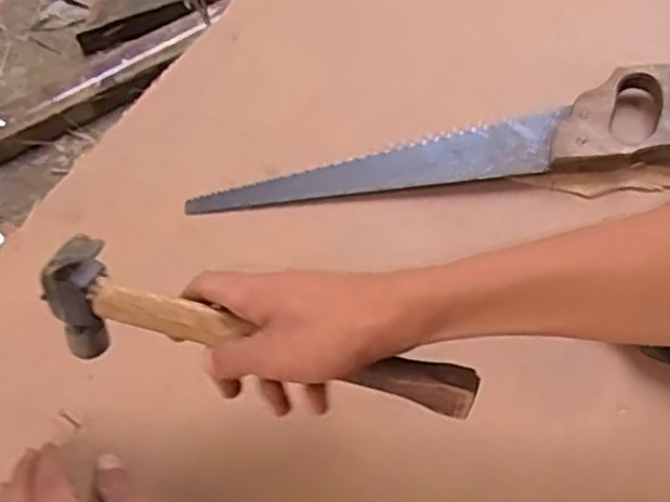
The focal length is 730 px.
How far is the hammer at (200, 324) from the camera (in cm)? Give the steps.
Edges: (41, 271), (466, 418)
Real size across the line of sight ≈ 25.7 cm
Size in pixels = √((466 − 41)² + (418 − 271)²) = 450 px
Depth = focal length × real size / size in pixels = 730 × 25.7 / 450 = 41.7 cm
